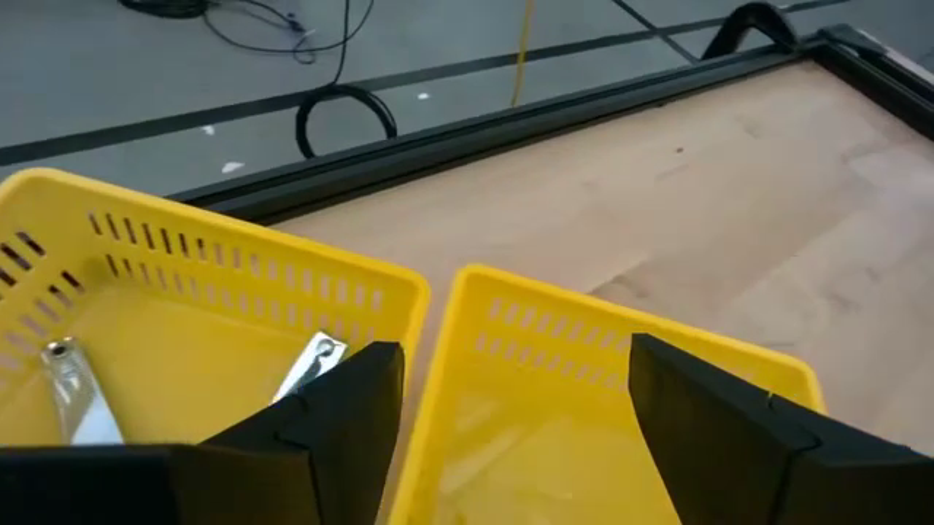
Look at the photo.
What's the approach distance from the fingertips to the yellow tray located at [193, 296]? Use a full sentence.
The gripper's remaining advance to be level with the yellow tray located at [193, 296] is 8.8cm.
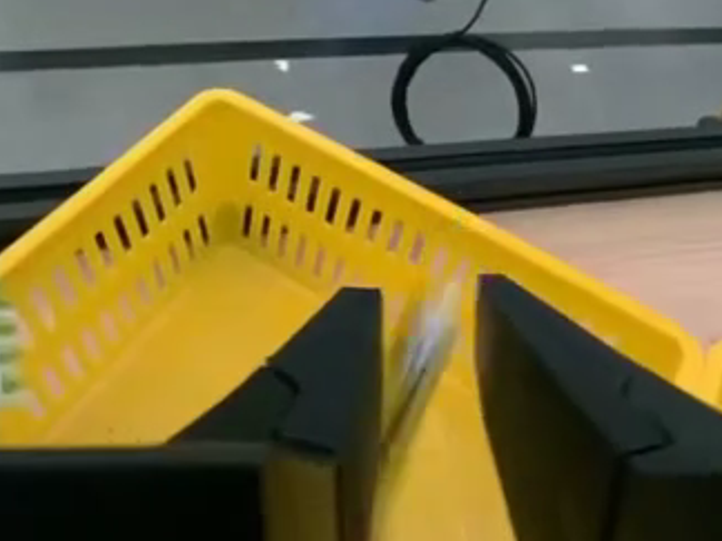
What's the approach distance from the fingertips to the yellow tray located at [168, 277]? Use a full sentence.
The gripper's remaining advance to be level with the yellow tray located at [168, 277] is 9.6cm.
